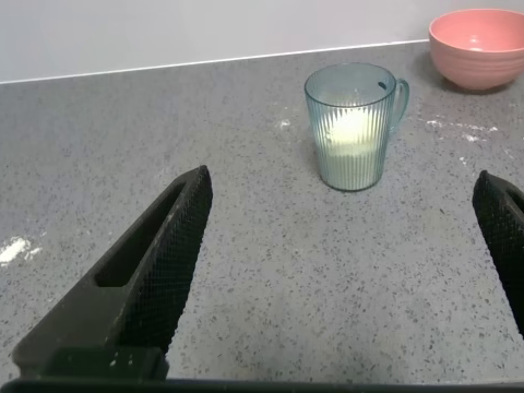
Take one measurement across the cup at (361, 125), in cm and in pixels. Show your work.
Actual size ~ 12.4 cm
Edges: (350, 63), (373, 184)
Size in pixels = sqrt((373 - 350)**2 + (184 - 63)**2) = 123 px
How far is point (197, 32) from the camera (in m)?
0.61
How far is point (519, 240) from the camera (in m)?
0.10
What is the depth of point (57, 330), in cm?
6.7
